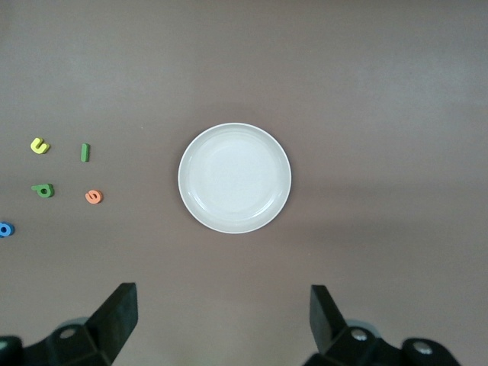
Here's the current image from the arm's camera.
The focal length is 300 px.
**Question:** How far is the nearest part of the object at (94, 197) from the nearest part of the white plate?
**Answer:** 5.7 in.

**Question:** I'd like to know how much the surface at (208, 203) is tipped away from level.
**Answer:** 12°.

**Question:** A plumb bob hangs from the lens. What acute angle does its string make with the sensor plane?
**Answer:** 78°.

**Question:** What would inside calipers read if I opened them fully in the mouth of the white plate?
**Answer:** 7.3 in.

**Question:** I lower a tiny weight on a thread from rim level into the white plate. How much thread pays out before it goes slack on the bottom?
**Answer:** 0.8 in.

